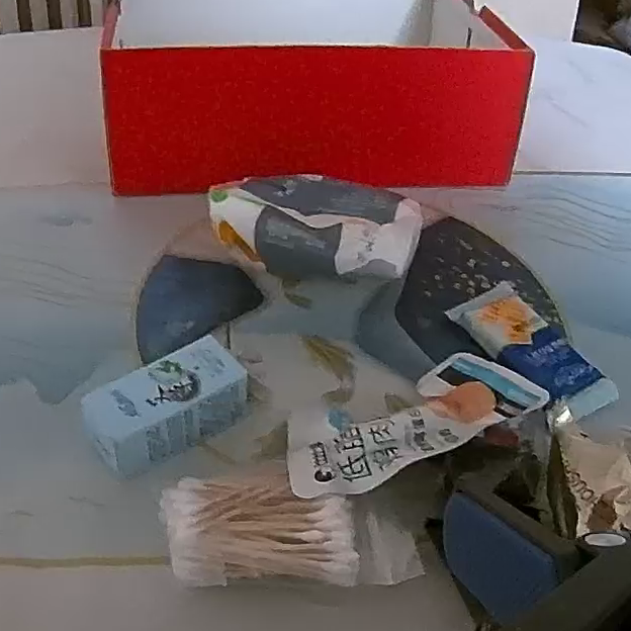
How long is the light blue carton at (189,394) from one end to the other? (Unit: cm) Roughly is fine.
8 centimetres

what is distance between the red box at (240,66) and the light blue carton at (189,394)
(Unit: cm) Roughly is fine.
22 centimetres

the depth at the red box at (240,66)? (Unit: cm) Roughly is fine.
45 centimetres

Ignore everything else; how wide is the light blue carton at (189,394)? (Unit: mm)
43 millimetres

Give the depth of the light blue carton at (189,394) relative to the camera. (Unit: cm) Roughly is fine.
34 centimetres

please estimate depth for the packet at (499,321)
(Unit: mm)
397 millimetres

